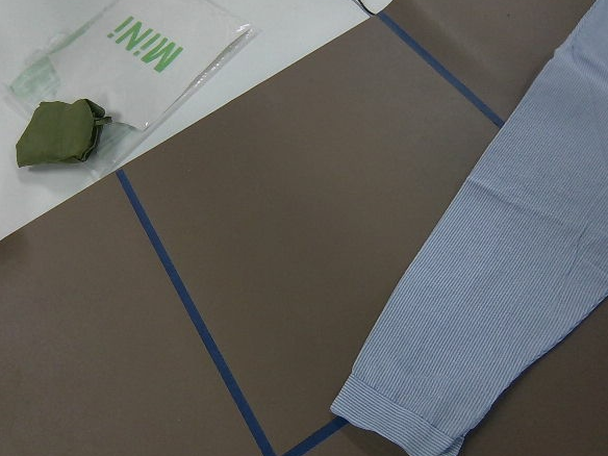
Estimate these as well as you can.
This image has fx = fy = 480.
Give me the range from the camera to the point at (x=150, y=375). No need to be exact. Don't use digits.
Forty-nine centimetres.
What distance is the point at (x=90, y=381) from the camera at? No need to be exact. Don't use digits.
Fifty centimetres.
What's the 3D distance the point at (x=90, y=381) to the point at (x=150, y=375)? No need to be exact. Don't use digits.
Seven centimetres.
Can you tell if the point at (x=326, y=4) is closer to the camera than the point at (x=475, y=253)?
Nope.
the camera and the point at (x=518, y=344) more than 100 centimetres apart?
Nope.
